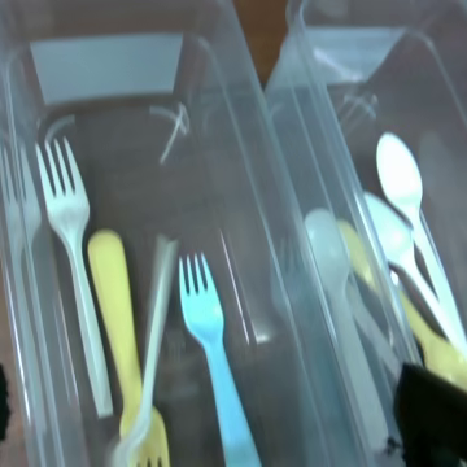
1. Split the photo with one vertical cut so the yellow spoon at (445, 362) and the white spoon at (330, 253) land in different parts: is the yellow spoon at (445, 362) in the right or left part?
right
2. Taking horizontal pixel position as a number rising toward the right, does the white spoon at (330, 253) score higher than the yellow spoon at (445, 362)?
no
